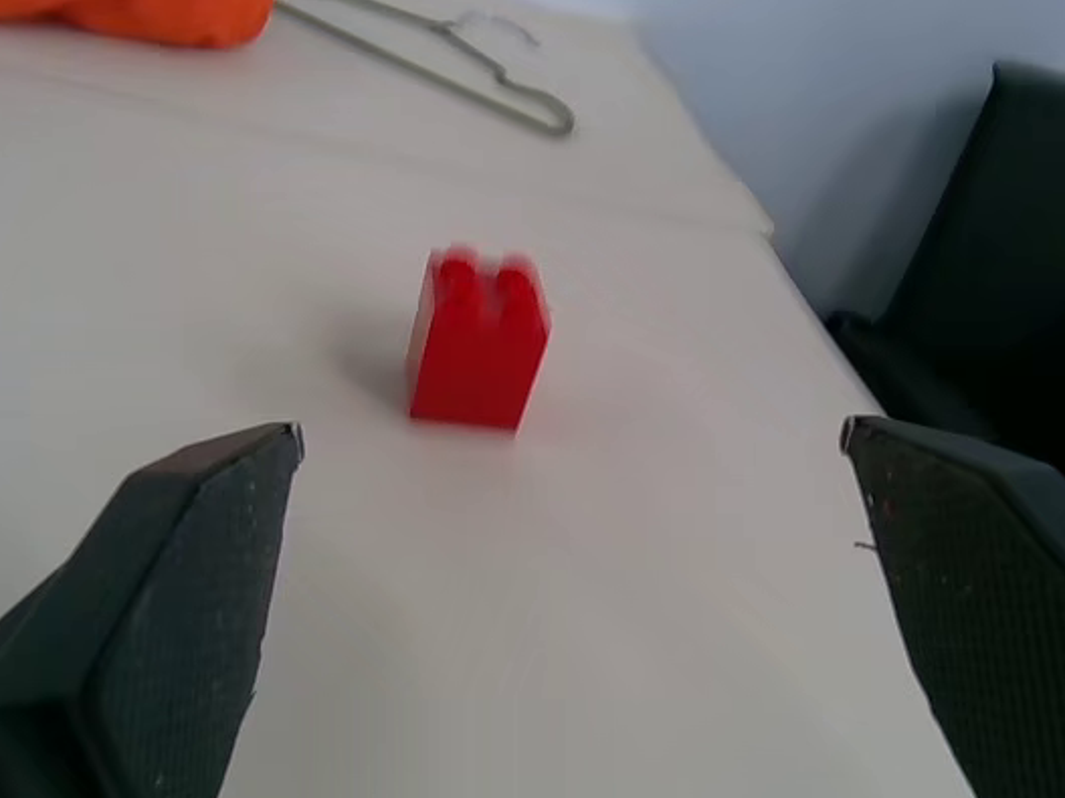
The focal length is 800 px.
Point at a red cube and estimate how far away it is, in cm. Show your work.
Location: (477, 338)
Edge pixels: (466, 424), (491, 264)
Span in the image = √((491 - 466)² + (424 - 264)²) = 162 px
Physical span ≈ 4.8 cm
Distance = focal length · physical span / span in the image = 800 · 4.8 / 162 = 23.7 cm
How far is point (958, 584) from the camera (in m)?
0.078
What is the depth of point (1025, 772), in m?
0.068
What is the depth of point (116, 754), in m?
0.059
